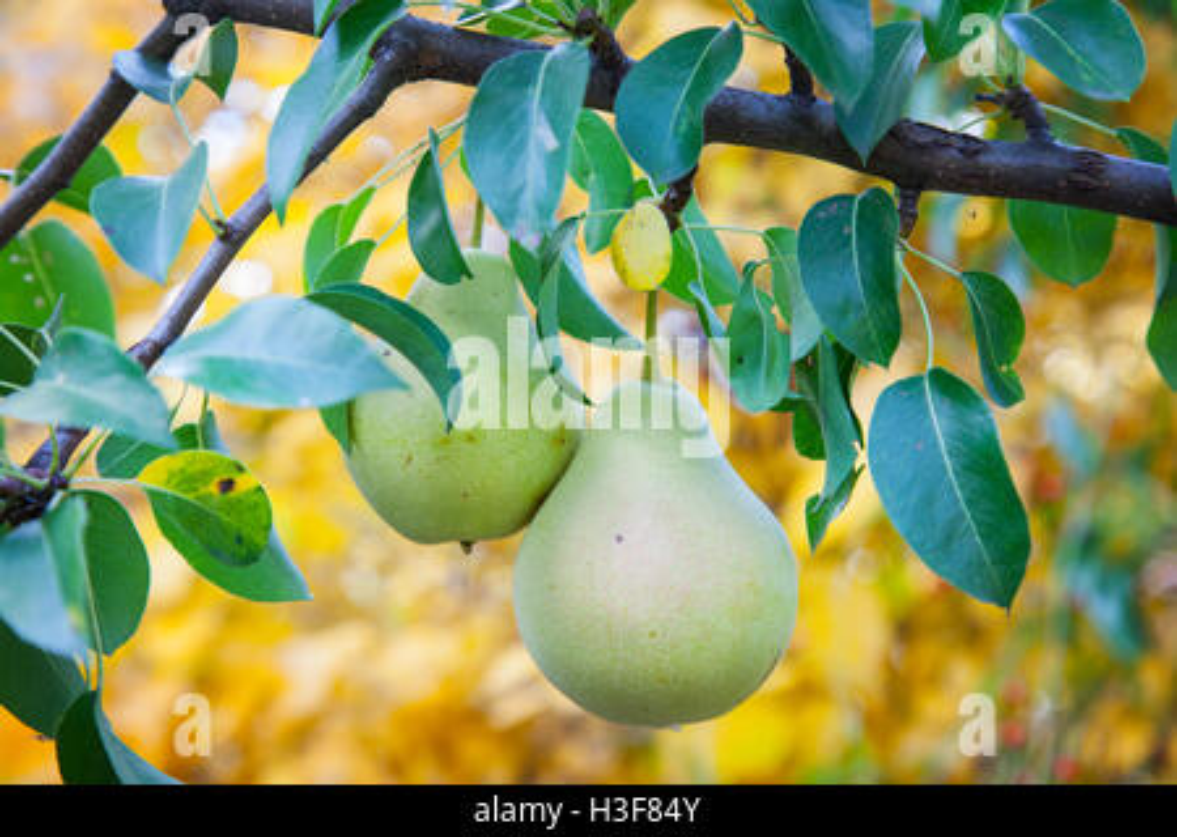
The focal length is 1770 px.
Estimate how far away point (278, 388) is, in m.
0.42
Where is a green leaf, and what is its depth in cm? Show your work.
Pixel: (278, 357)
Endpoints: (166, 354), (398, 380)
Apparent size = sqrt((398 - 166)**2 + (380 - 354)**2) = 233 px
True size ~ 5.7 cm
Depth = focal length * true size / apparent size = 1770 * 5.7 / 233 = 43.3 cm
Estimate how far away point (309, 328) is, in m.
0.43
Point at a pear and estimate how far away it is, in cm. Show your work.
Pixel: (655, 571)
Endpoints: (642, 383), (665, 725)
Apparent size = sqrt((665 - 642)**2 + (725 - 383)**2) = 343 px
True size ~ 11.0 cm
Depth = focal length * true size / apparent size = 1770 * 11.0 / 343 = 56.8 cm
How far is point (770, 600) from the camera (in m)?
0.56
